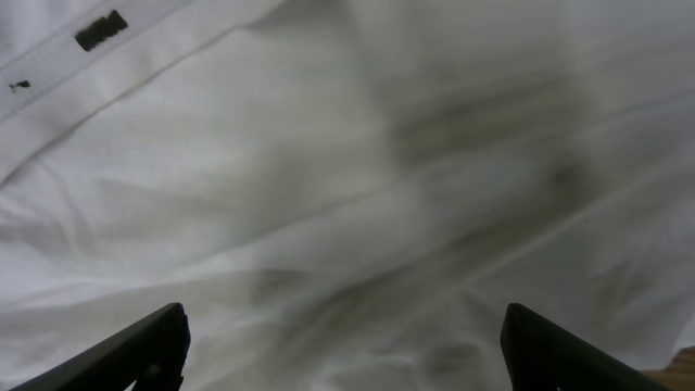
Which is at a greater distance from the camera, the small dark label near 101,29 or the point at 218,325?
the point at 218,325
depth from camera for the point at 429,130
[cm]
12.7 cm
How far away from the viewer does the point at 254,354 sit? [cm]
16.7 cm
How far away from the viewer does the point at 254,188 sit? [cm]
12.8 cm
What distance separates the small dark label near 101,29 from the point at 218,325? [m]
0.119 m
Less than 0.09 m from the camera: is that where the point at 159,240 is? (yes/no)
no
